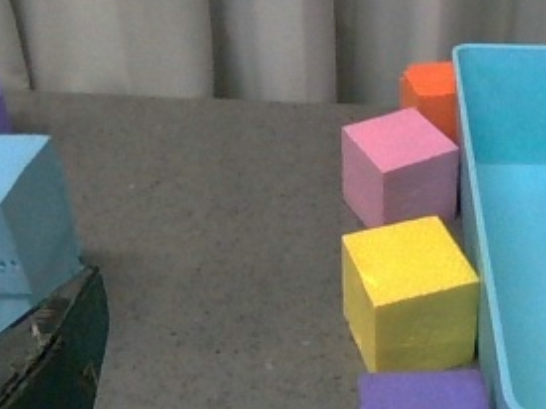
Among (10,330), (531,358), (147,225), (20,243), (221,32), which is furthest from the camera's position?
(221,32)

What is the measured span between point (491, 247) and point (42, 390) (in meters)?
0.473

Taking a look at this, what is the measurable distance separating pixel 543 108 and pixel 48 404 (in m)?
0.547

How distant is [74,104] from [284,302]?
321 millimetres

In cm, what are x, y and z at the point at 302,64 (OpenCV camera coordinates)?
(2.7, -12.3, 68.7)

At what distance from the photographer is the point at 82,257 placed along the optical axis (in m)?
0.550

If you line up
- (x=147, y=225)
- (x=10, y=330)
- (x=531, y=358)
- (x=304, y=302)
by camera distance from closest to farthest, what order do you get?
(x=10, y=330), (x=531, y=358), (x=304, y=302), (x=147, y=225)

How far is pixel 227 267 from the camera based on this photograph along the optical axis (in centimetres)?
53.2

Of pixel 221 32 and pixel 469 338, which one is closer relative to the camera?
pixel 469 338

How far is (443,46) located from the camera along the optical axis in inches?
26.71

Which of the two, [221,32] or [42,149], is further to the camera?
[221,32]

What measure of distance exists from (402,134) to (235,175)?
144 mm

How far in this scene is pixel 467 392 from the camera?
0.365 m

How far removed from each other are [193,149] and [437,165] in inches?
8.58

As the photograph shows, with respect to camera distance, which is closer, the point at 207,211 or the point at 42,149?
the point at 42,149

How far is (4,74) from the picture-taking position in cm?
74.7

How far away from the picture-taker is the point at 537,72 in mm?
563

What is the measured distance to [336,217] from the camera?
1.859ft

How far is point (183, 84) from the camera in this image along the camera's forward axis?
0.720 m

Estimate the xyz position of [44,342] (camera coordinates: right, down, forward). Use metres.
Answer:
(-0.024, 0.014, 0.087)

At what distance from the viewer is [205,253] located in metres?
0.545

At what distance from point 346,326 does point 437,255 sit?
3.17 inches

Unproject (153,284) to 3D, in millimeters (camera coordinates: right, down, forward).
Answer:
(-75, 50, 523)
